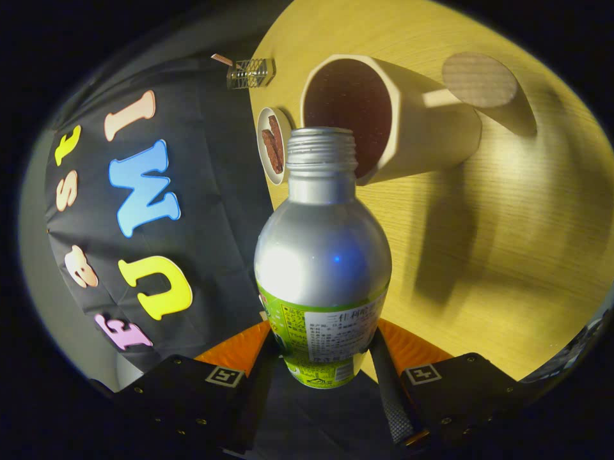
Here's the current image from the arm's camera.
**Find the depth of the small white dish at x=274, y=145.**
About 18.0 inches.

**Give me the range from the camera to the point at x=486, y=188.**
About 4.7 inches.

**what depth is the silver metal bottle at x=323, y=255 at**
About 2.9 inches.

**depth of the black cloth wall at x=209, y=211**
About 27.5 inches.

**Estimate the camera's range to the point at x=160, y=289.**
About 26.4 inches.

